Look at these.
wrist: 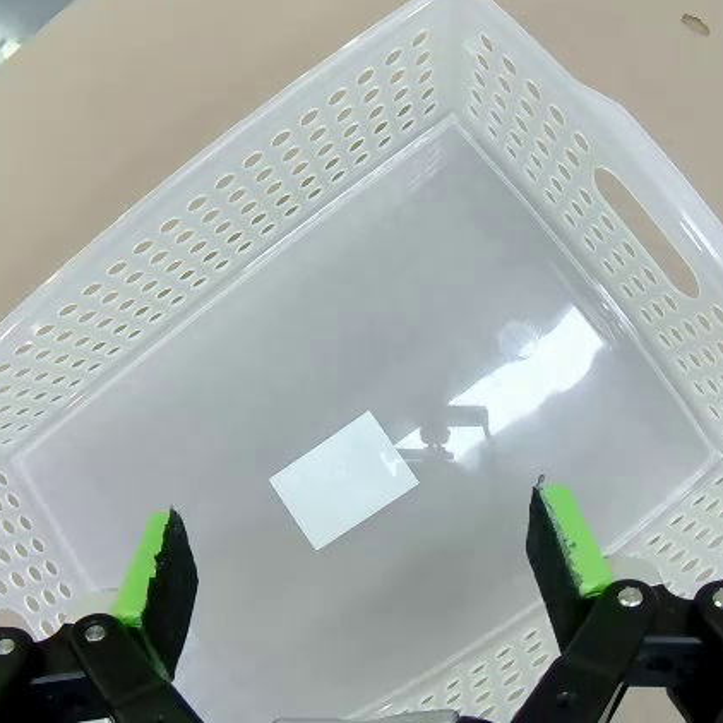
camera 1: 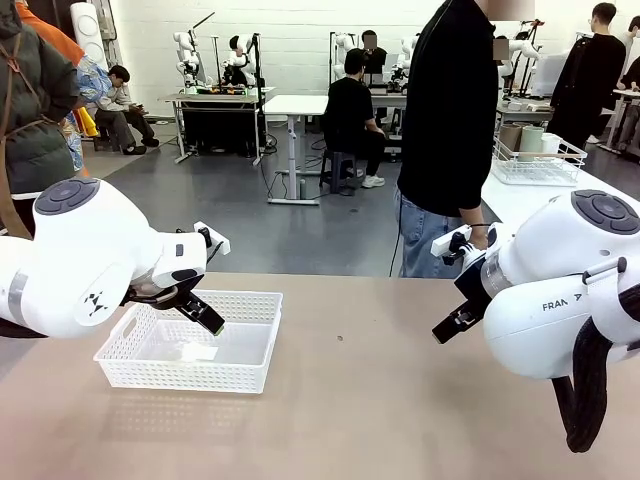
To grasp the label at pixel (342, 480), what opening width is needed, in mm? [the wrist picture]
Just about 36mm.

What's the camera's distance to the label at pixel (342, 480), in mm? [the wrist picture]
Around 241mm.

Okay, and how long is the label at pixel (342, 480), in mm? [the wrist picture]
close to 50mm

